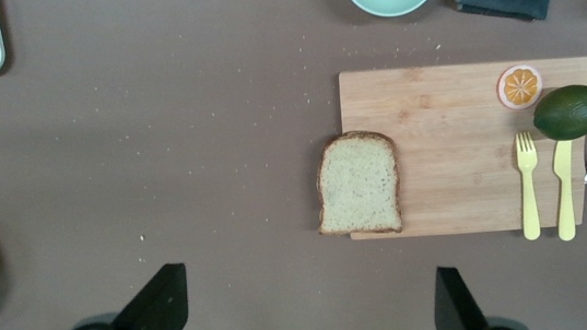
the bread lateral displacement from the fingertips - Right 3.5 cm
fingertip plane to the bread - 39.1 cm
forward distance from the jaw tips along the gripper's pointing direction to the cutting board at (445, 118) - 39.8 cm
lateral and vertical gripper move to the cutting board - Right 15.0 cm and up 2.0 cm
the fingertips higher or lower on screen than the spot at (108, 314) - Higher
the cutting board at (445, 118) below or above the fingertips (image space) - Above
